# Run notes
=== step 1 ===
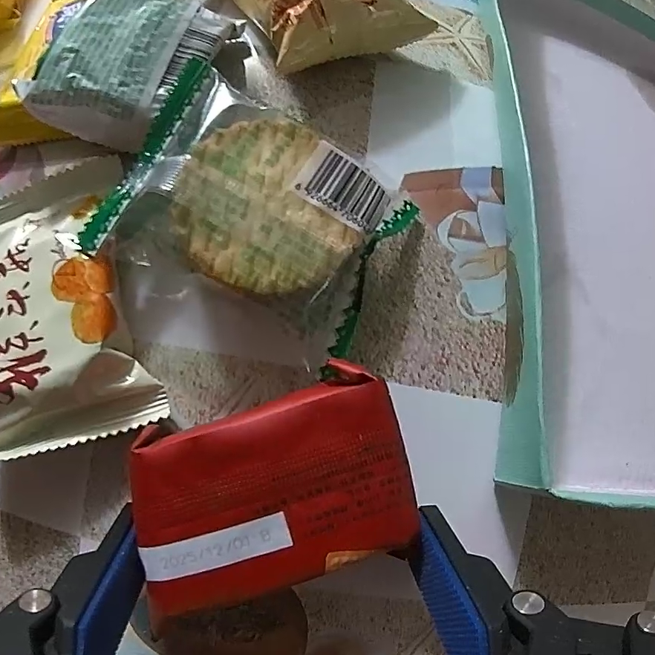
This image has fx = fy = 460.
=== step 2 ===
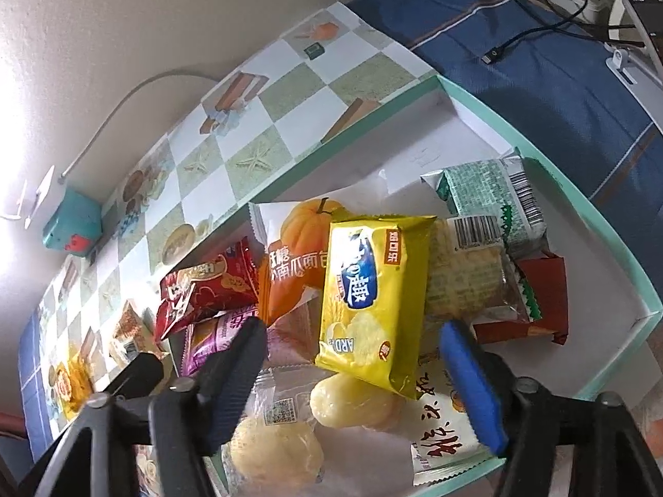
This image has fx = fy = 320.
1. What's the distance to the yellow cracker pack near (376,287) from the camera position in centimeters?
13.6
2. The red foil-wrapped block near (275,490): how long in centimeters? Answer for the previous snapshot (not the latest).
6.4
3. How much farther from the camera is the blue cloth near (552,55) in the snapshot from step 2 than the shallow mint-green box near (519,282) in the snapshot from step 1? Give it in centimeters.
11.3
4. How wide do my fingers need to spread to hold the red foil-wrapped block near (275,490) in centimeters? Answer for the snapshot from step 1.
4.1
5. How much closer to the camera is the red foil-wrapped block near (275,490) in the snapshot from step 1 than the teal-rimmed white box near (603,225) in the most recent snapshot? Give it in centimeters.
4.4
